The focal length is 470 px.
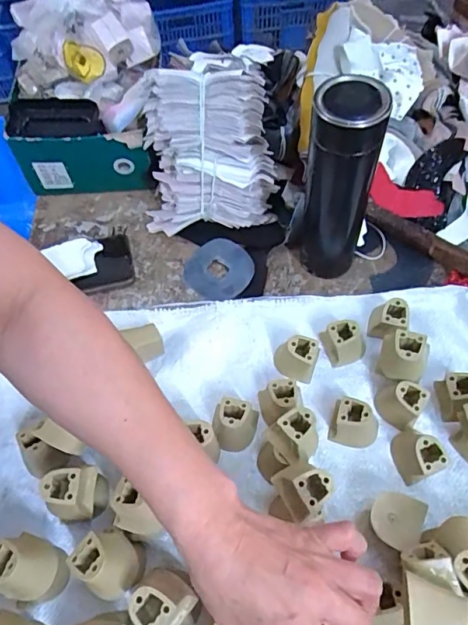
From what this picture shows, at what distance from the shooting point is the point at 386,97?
0.382 meters

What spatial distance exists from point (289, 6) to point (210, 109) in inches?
56.00

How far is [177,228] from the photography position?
588 mm

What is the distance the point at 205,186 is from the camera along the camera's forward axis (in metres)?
0.559

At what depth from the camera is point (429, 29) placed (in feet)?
2.002

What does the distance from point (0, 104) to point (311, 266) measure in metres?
1.781

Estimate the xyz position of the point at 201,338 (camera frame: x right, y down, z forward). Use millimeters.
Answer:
(-36, 29, 514)

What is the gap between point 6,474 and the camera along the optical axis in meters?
0.451

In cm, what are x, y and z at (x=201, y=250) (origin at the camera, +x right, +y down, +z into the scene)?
(-4.1, -7.7, 58.6)

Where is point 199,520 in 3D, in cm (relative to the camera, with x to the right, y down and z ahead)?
(-2.1, 12.5, 28.2)

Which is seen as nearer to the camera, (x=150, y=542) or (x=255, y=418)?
(x=150, y=542)

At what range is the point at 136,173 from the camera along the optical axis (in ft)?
2.010

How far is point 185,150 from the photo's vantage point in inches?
20.90

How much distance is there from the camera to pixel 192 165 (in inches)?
21.28

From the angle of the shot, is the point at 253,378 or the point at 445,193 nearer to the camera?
the point at 253,378

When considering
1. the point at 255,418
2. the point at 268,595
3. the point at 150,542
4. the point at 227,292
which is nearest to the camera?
the point at 268,595

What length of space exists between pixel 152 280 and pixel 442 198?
1.208 ft

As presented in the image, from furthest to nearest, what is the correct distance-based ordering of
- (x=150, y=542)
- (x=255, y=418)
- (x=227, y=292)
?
1. (x=227, y=292)
2. (x=255, y=418)
3. (x=150, y=542)

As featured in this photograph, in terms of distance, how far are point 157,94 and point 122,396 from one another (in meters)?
0.364

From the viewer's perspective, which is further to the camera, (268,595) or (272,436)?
(272,436)

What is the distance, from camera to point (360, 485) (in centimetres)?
43.7

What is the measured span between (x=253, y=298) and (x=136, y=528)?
0.886 ft

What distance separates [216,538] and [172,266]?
365 mm
